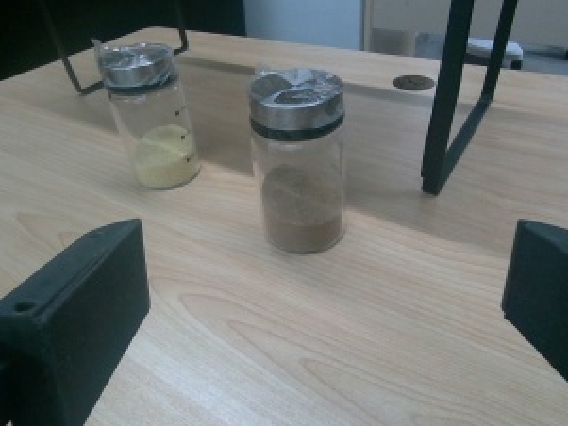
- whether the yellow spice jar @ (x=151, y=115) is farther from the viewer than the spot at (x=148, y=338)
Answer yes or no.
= Yes.
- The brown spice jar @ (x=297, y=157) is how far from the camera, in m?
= 0.277
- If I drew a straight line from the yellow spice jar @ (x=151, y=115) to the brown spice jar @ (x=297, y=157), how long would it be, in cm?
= 16.1
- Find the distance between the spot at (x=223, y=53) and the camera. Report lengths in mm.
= 771
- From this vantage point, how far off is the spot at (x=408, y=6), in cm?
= 157.0
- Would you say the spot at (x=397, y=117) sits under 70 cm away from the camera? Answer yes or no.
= Yes.
